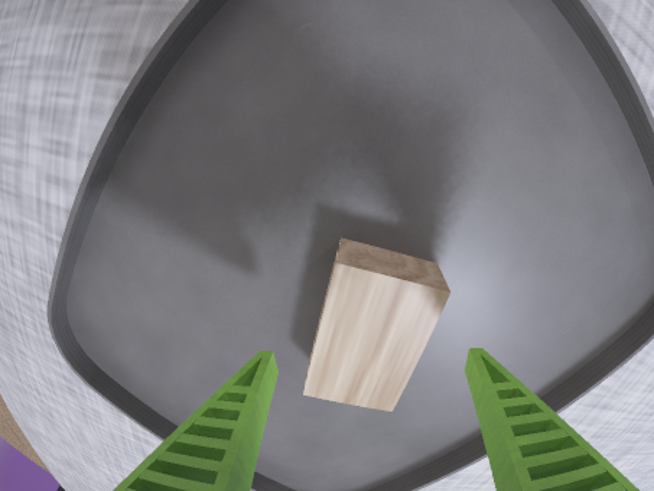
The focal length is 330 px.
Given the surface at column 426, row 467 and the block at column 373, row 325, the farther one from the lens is the surface at column 426, row 467.
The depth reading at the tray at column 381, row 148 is 10.5 centimetres.
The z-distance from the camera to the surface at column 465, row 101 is 9.6 centimetres.
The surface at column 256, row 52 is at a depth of 9.7 centimetres.
